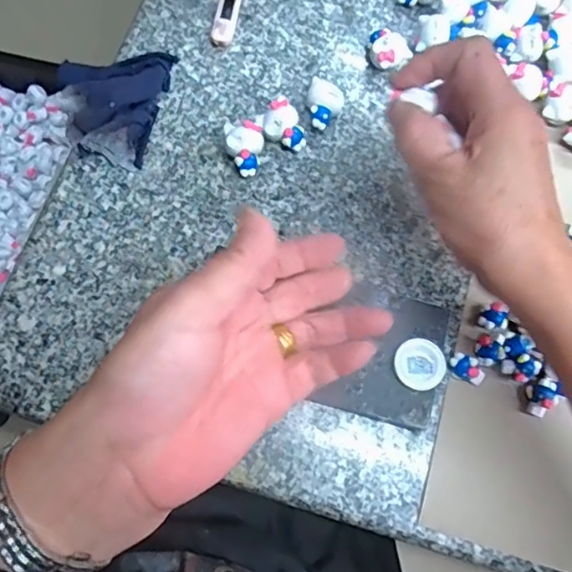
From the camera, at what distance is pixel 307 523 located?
0.44 metres

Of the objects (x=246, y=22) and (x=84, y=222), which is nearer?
(x=84, y=222)

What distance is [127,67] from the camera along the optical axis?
37.0 cm

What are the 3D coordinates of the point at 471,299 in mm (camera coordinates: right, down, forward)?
(119, 9, 345)

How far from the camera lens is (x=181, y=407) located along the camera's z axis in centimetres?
20.4

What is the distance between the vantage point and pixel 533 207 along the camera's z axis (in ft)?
0.79

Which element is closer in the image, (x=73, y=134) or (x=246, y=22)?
(x=73, y=134)

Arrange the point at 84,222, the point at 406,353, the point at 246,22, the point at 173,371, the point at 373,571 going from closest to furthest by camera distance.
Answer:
the point at 173,371 → the point at 406,353 → the point at 84,222 → the point at 246,22 → the point at 373,571

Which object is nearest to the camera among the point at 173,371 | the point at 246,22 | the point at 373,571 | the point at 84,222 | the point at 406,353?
the point at 173,371

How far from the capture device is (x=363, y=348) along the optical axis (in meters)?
0.25

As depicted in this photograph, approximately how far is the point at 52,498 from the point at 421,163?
21.4 centimetres

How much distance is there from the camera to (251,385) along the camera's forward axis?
0.24m

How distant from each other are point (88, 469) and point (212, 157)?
0.762 ft

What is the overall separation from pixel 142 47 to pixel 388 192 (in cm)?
20.8

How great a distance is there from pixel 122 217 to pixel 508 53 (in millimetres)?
297

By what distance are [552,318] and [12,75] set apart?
752mm

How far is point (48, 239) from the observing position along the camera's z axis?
0.34 meters

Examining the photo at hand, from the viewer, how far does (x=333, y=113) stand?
0.37m

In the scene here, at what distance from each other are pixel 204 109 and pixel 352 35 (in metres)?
0.13

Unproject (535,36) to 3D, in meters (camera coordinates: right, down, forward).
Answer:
(0.179, -0.179, 0.383)

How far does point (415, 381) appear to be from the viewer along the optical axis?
1.009 ft

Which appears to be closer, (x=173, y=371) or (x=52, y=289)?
(x=173, y=371)

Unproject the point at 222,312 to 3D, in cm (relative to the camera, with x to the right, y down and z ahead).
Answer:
(-2.5, 1.0, 21.2)
